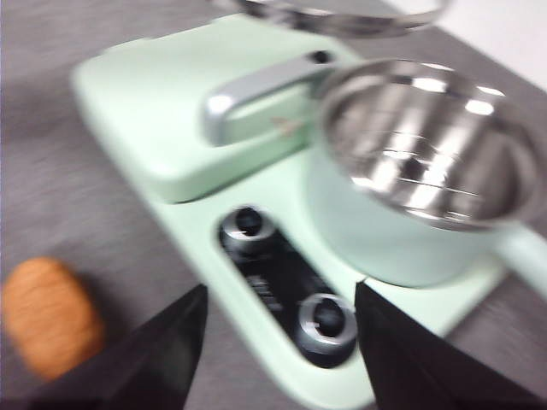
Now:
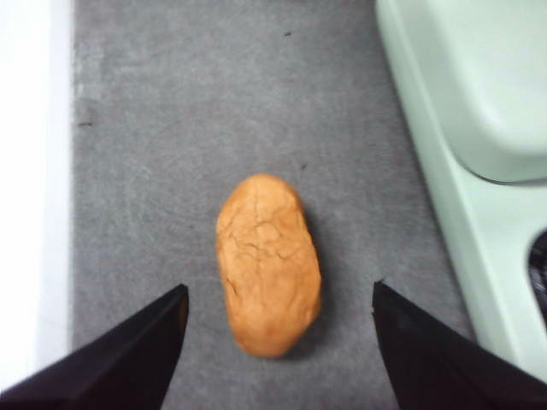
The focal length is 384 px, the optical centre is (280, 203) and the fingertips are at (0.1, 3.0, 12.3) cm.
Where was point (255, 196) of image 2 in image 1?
[24, 274]
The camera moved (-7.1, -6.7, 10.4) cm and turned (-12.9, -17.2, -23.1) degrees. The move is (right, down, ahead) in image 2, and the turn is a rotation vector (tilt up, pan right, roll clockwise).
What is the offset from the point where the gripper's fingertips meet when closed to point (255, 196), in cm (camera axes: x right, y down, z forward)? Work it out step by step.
Same point in image 1: (24, 274)
Lens distortion: small
Corrected for the turn = (24, 274) rotated by (12.9, 17.2, 23.1) degrees = (173, 113)
Parallax in y = 113 - 196 = -83 px
Pixels from centre = 113 - 203 = -90 px
Depth = (focal length * move down - pixels from centre * move ahead) / parallax = (384 * (-6.7) - (-90) * 10.4) / (-83) = (-2572.8 - (-936)) / (-83) = -1636.8 / (-83) = 19.7 cm
Right of the camera = (x - centre x) * depth / focal length = (255 - 280) * 19.7 / 384 = -1.3 cm
Down from the camera = (y - centre y) * depth / focal length = (196 - 203) * 19.7 / 384 = -0.4 cm
Offset = (right, down, depth) - fingertips = (-1.3, -0.4, 19.7) - (0.1, 3.0, 12.3) = (-1.4, -3.4, 7.4) cm
Would the fingertips close on that exact spot? no
